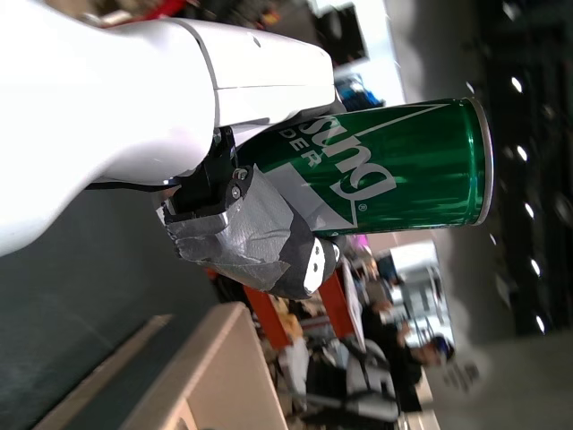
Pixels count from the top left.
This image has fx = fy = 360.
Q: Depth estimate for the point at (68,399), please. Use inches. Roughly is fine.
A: About 9 inches.
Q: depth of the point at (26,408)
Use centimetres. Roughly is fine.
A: Looks like 21 centimetres.
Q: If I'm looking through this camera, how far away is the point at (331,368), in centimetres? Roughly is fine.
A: The depth is 190 centimetres.
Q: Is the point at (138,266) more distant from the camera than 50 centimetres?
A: No.
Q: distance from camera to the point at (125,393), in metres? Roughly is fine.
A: Around 0.22 metres.
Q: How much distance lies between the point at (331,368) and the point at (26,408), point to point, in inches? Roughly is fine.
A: My estimate is 74 inches.
